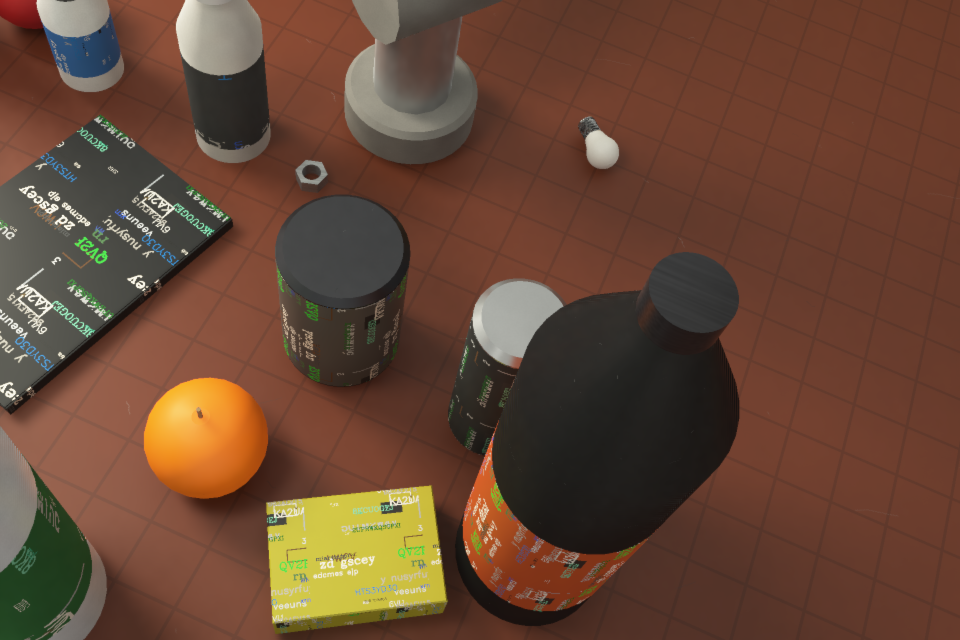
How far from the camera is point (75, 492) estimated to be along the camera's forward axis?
0.576 metres

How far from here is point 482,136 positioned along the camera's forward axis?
2.418ft

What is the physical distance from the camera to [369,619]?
55.6cm

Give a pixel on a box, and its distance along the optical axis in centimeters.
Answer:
(354, 559), 54.9 centimeters

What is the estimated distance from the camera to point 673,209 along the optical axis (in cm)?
72.8

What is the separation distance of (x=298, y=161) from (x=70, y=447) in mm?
247

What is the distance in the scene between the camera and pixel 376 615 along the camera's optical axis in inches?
21.64

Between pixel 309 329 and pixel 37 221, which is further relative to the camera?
pixel 37 221

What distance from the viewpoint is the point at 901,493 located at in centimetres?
64.4

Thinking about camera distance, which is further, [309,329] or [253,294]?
[253,294]

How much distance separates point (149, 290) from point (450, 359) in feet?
0.643

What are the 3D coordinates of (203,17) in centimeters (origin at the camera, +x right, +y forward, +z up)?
(-16.3, 59.0, 17.8)

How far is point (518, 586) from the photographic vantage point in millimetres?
509

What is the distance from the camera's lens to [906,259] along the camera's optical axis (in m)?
0.734

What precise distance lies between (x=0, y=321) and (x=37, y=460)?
92 millimetres

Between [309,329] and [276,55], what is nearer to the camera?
[309,329]

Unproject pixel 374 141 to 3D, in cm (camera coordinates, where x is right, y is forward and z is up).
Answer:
(-7.4, 70.0, 12.5)

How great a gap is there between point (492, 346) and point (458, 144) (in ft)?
0.838

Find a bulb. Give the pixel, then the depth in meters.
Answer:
(598, 144), 0.719 meters
